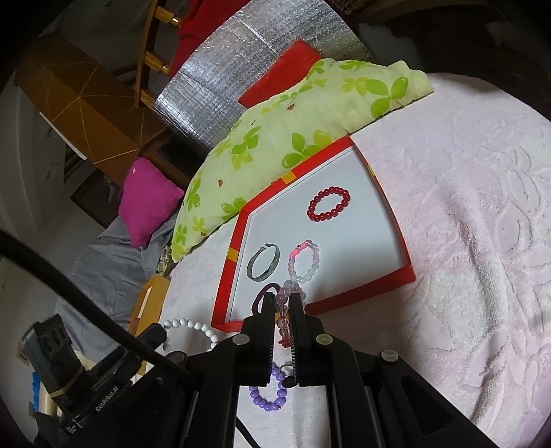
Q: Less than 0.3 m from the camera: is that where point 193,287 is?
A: No.
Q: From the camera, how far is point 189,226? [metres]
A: 0.607
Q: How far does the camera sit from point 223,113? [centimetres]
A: 88.6
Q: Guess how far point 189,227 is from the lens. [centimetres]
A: 60.8
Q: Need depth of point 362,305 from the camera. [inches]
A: 7.1
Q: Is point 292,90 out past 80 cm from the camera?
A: No.
